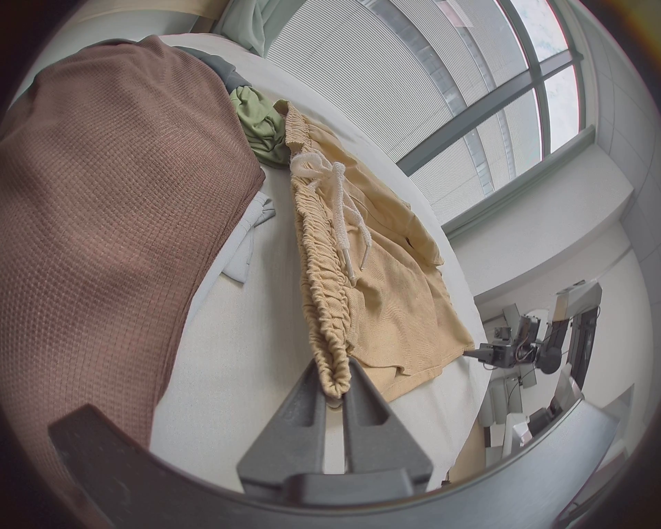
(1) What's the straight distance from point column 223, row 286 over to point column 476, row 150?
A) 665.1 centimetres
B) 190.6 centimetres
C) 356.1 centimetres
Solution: B) 190.6 centimetres
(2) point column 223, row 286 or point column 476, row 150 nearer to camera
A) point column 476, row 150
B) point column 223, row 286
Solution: B) point column 223, row 286
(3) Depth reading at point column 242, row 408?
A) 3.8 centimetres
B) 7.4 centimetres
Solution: B) 7.4 centimetres
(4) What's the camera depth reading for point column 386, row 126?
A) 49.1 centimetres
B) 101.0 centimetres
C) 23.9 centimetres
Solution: B) 101.0 centimetres
